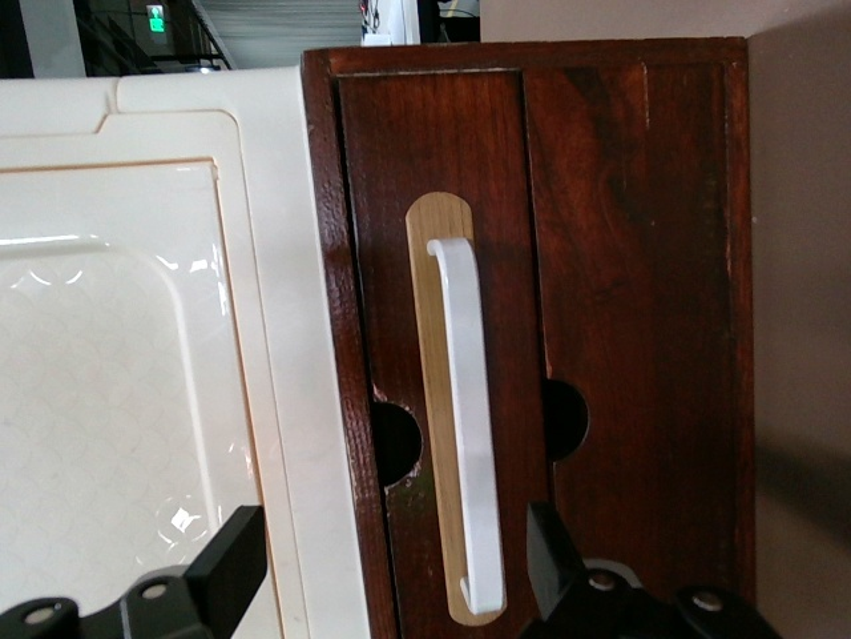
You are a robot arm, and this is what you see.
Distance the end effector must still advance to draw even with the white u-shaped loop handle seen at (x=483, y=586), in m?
0.044 meters
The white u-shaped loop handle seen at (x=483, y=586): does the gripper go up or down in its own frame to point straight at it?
down
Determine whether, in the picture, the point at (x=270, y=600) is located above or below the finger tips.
below
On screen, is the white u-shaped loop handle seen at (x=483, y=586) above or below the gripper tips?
below
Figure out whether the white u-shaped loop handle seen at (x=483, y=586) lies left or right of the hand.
right
